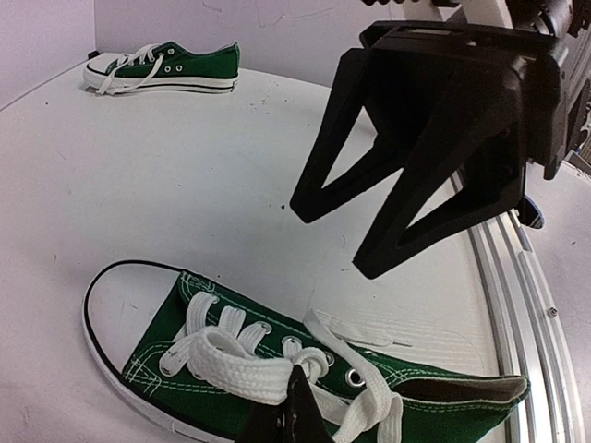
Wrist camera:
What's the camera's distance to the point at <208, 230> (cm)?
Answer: Around 25.7 centimetres
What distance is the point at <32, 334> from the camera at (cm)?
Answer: Around 15.8 centimetres
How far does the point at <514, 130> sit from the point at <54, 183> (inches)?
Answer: Around 14.3 inches
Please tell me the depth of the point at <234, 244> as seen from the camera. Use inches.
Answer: Around 9.9 inches
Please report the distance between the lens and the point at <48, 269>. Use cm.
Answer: Around 19.6 centimetres
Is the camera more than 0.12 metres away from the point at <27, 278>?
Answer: Yes
